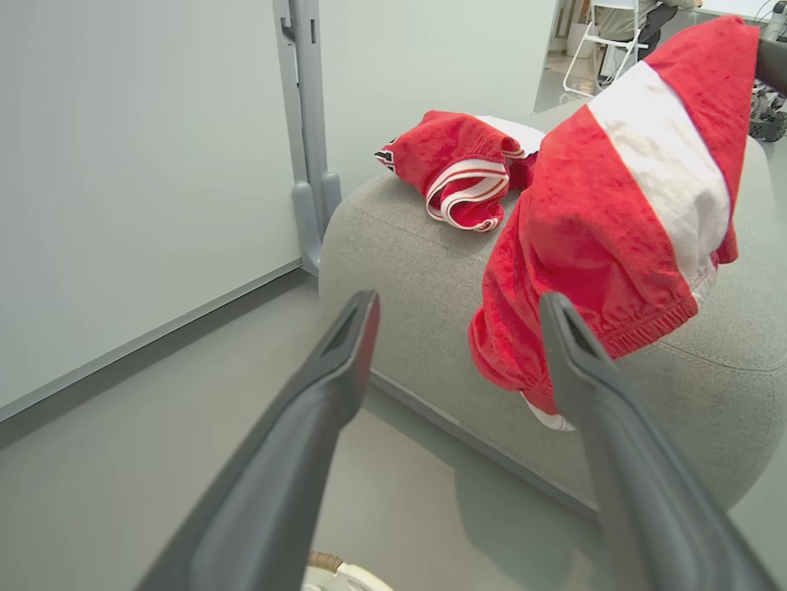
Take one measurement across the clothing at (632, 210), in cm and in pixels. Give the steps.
Real size ≈ 11.7 cm
Endpoints: (536, 166), (734, 258)
Size in the image = √((734 − 536)² + (258 − 166)²) = 218 px
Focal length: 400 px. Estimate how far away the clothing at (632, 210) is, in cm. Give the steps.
Distance = focal length × real size / size in the image = 400 × 11.7 / 218 = 21.5 cm
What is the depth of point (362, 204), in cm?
50.1
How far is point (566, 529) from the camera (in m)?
0.516
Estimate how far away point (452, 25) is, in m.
0.919
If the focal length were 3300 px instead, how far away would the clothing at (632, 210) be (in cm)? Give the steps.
Distance = focal length × real size / size in the image = 3300 × 11.7 / 218 = 177.1 cm
